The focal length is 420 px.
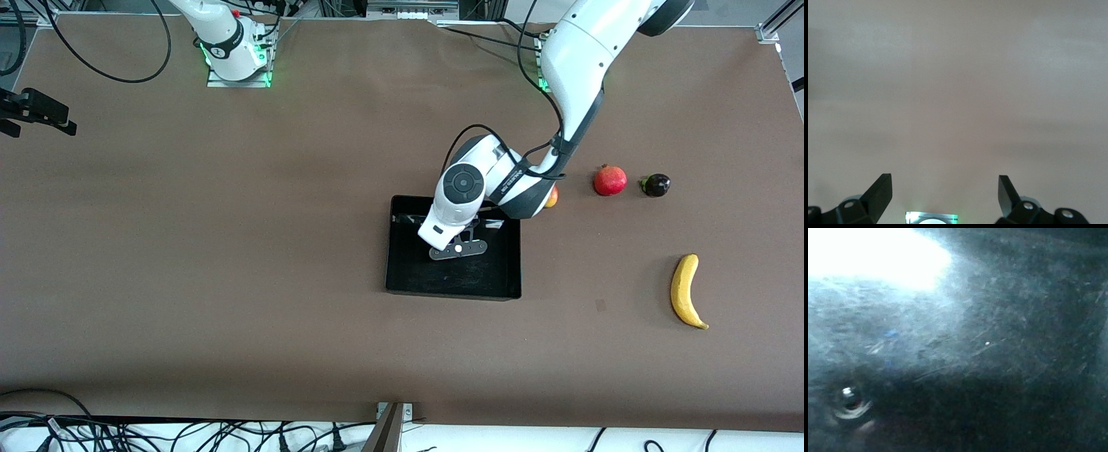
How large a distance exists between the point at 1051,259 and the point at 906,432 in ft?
0.331

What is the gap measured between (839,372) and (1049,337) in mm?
97

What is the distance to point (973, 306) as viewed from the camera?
192mm

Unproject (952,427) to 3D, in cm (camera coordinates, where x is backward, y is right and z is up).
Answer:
(-19.4, -0.3, -4.2)

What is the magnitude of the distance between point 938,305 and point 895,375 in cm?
3.7

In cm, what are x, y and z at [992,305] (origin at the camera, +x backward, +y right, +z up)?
(-19.3, 1.4, 1.5)

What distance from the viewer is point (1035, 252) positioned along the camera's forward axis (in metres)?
0.195

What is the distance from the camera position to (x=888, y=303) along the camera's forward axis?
18.7cm

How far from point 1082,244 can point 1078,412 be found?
7.5 centimetres

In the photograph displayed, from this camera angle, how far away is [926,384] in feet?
0.628

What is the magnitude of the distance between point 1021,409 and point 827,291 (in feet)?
0.343

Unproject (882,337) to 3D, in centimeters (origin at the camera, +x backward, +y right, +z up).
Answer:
(-18.7, -3.5, 0.1)

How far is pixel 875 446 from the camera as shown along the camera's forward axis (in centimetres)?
18.9

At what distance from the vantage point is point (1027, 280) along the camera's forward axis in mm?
195

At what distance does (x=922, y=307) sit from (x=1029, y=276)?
0.049m

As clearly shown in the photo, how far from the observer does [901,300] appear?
18.7 centimetres

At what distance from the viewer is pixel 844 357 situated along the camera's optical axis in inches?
7.28

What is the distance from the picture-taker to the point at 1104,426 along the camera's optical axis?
204mm
